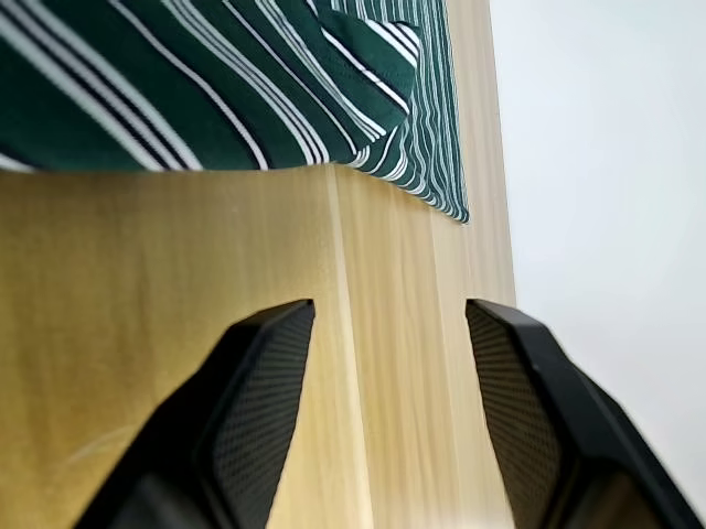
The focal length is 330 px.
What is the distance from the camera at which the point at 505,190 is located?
616mm

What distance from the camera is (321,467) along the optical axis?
0.154 meters

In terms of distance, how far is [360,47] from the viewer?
0.157 meters

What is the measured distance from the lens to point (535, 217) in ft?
2.016

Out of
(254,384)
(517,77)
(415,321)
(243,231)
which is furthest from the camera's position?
(517,77)

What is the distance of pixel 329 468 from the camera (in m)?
0.159

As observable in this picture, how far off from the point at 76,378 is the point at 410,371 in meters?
0.189

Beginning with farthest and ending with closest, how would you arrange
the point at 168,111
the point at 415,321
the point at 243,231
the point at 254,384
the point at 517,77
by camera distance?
the point at 517,77 → the point at 415,321 → the point at 243,231 → the point at 168,111 → the point at 254,384

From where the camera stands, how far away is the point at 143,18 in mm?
88

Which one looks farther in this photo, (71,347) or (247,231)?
(247,231)

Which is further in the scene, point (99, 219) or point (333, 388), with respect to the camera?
point (333, 388)

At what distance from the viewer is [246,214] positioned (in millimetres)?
128

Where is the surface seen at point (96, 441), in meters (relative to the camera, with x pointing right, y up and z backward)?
(-0.076, -0.044, -0.095)

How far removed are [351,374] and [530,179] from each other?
0.582m

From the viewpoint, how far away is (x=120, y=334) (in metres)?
0.097

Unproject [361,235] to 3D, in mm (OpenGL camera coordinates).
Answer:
(0, 29, -195)

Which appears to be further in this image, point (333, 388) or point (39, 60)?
point (333, 388)

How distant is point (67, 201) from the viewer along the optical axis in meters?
0.089

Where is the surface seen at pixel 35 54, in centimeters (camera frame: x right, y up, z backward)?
(-7.1, 5.0, -7.0)

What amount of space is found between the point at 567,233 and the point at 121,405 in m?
0.673

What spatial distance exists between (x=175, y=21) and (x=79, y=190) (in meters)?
0.055

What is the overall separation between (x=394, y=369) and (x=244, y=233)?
13.6 cm

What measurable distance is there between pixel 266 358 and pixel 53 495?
77 mm
